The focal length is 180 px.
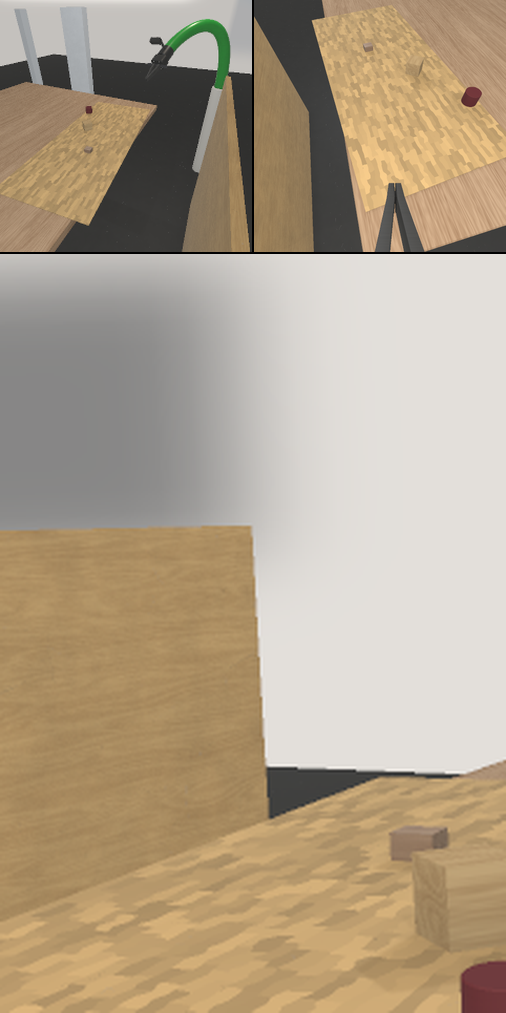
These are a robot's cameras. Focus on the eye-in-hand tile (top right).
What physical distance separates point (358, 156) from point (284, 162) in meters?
0.561

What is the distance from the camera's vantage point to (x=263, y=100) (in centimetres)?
70.6

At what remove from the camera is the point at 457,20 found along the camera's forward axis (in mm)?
629

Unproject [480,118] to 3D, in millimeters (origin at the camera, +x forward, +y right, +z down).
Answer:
(385, 214, -15)

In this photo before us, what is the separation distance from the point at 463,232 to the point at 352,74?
41.3 cm

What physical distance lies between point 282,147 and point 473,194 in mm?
746

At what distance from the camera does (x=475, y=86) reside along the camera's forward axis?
44.3cm

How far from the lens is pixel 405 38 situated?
0.569 metres

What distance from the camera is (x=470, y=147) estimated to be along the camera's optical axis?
1.140ft

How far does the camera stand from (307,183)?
97.4 centimetres

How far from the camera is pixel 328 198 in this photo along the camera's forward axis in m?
0.990

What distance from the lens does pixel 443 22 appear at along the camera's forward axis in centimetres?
62.4

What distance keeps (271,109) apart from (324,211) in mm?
574

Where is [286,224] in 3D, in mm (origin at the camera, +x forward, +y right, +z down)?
(666, -342, 360)

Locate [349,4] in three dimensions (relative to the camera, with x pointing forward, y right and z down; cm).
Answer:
(73.1, -12.4, -49.1)

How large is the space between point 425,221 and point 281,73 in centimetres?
100.2

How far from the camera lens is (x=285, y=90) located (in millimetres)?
972
